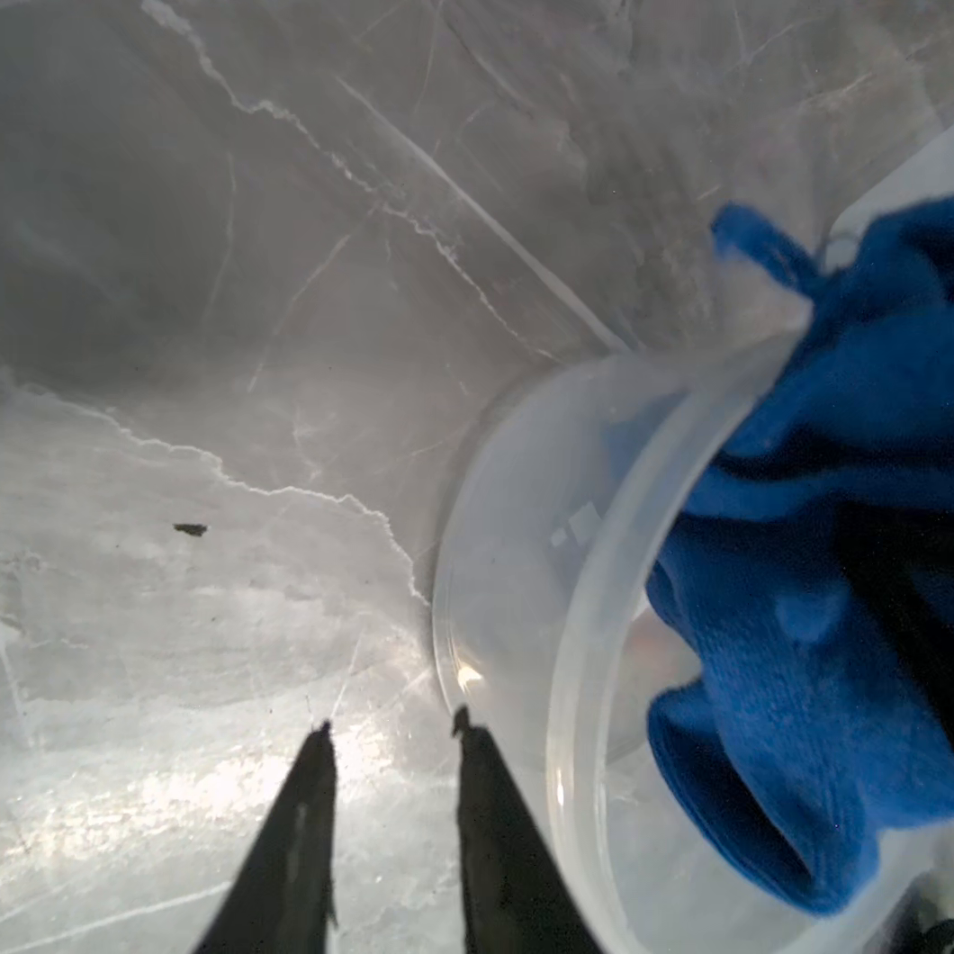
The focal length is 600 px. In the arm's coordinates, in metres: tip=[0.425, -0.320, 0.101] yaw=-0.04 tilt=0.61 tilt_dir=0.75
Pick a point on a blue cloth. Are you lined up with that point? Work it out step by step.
Blue cloth: pixel (787, 719)
Going straight down, the gripper lands at: (281, 600)
Error right in the image ≈ 0.083 m
Error up in the image ≈ -0.010 m
Image right, in the arm's axes = (cos(yaw), sin(yaw)) = (cos(-0.04), sin(-0.04)) = (0.999, -0.040)
Image up, in the arm's axes = (-sin(yaw), cos(yaw)) = (0.040, 0.999)
Move = error right × image right + error up × image up = 0.083 × (0.999, -0.040) + (-0.010) × (0.040, 0.999) = (0.083, -0.013) m
New position = tip + move = (0.425, -0.320) + (0.083, -0.013) = (0.508, -0.333) m
Distance to move = √(0.083² + (-0.013)²) = 0.084 m
Lined up (within 0.02 m)? 0.084 ≥ 0.02, so no
